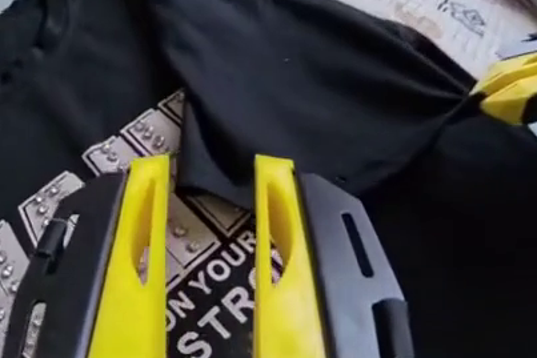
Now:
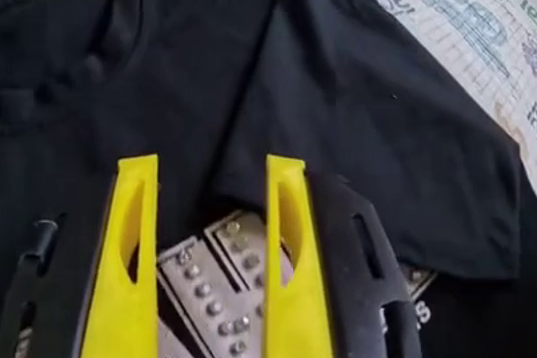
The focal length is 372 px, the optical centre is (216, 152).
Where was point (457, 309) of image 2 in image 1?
[364, 150]
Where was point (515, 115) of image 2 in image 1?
[421, 8]
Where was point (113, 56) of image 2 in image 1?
[49, 44]
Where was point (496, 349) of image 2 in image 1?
[424, 181]
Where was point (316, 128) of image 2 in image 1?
[201, 47]
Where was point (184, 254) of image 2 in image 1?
[104, 144]
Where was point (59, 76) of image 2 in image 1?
[15, 65]
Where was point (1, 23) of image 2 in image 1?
out of view
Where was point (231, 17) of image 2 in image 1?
out of view
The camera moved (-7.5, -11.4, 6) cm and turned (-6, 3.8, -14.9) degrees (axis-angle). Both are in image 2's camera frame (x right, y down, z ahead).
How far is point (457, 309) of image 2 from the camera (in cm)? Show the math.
In image 1: (364, 150)
Lens distortion: too large to triangulate
Estimated depth: about 21.6 cm
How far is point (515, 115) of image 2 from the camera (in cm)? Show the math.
In image 1: (421, 8)
Lens distortion: too large to triangulate
Estimated depth: about 35.8 cm
